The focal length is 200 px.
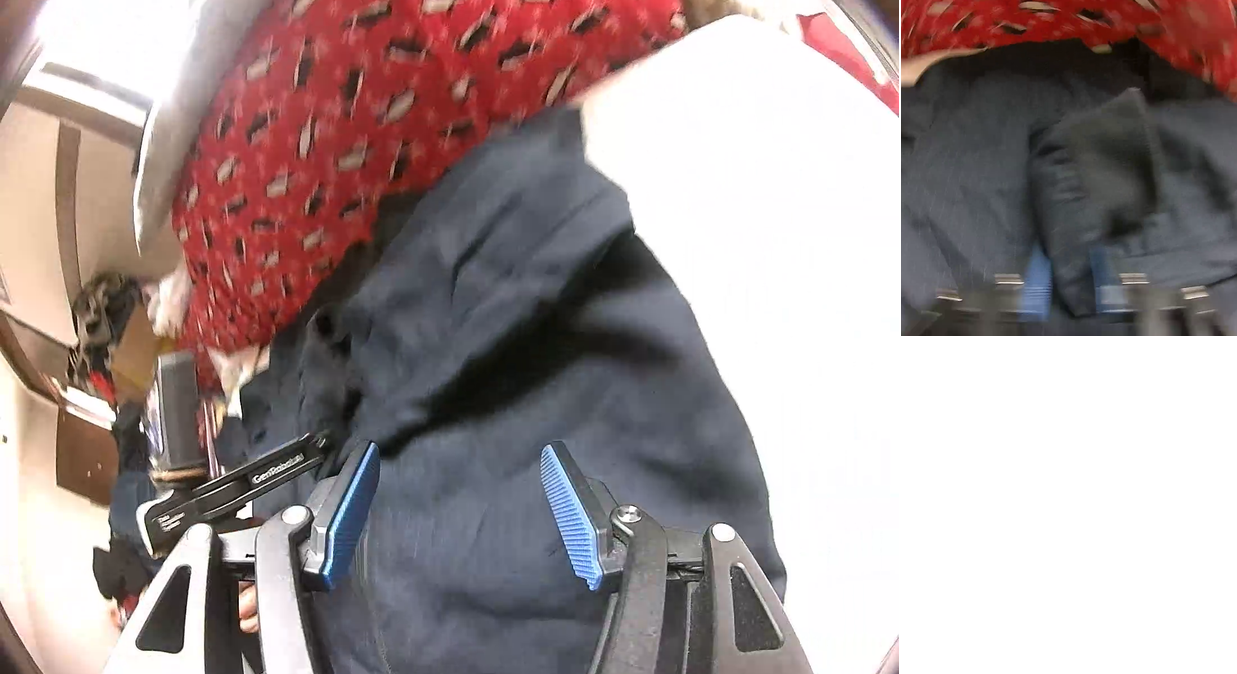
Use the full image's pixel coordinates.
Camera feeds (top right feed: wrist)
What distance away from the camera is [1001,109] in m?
0.152

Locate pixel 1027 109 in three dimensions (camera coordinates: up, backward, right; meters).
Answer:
(0.046, -0.154, -0.032)

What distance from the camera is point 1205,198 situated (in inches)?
4.41

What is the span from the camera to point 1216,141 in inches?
4.79

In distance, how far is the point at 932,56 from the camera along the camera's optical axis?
0.220m

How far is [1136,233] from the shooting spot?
10.1 centimetres

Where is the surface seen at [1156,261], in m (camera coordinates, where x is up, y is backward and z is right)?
(-0.049, -0.094, 0.047)

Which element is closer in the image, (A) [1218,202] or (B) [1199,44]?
(A) [1218,202]

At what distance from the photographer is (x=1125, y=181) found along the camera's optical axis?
4.18 inches

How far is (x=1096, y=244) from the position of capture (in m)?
0.096

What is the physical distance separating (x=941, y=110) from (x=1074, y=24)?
225 mm

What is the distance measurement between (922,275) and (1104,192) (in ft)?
0.388

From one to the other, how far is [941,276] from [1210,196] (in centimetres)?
17.7

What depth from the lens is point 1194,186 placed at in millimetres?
117

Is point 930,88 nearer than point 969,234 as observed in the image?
No

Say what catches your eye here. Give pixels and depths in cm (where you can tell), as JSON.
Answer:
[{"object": "dark garment", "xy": [974, 169], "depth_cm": 12.7}, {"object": "red patterned blanket", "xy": [1080, 6]}]

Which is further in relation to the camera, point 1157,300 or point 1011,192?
point 1011,192

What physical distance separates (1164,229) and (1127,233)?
23 millimetres
